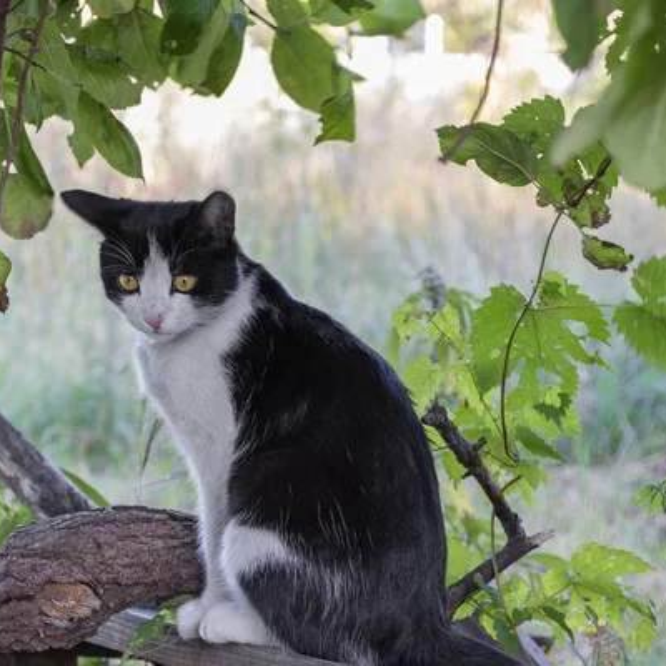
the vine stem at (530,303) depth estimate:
1.162 metres.
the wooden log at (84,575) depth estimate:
1.220 metres.
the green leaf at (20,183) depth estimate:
1.167 metres.
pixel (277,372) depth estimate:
1.336 metres.
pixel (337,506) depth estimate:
1.246 metres.
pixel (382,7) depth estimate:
1.122 metres.
